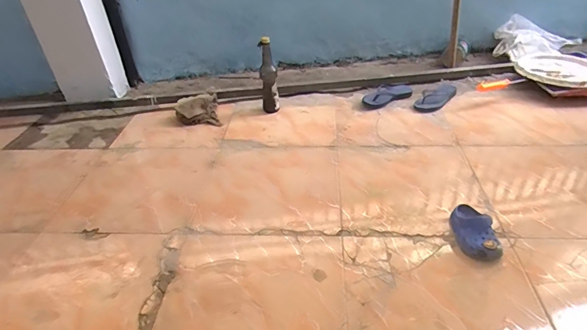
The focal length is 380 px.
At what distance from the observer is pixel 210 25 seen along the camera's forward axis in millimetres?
1684

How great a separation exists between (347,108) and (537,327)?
37.68 inches

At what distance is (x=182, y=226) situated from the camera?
1.029 meters

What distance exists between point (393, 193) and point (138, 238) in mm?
702

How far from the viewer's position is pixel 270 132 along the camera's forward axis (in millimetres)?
1388

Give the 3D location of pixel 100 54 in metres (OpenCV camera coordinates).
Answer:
(-0.776, -0.443, 1.527)

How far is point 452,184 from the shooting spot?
3.342ft

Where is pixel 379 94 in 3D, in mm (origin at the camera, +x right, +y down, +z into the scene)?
(334, -277, 1484)

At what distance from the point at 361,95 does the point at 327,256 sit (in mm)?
862

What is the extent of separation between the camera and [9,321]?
82.3 centimetres

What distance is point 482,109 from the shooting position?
1.438m

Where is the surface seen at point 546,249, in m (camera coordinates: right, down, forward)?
(0.601, 0.200, 0.904)

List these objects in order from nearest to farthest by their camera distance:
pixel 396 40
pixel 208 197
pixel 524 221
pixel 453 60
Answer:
pixel 524 221, pixel 208 197, pixel 453 60, pixel 396 40

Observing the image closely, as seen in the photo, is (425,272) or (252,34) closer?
(425,272)

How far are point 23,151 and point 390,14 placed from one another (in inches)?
63.83

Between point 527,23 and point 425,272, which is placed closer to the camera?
point 425,272

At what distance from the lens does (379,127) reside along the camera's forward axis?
136.5 cm

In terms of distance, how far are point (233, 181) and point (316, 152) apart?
0.971 feet

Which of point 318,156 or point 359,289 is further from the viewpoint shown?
point 318,156

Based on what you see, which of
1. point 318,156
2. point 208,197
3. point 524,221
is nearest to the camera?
point 524,221

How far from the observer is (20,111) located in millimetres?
1614

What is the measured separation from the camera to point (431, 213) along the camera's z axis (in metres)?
0.999

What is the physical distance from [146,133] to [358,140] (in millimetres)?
809
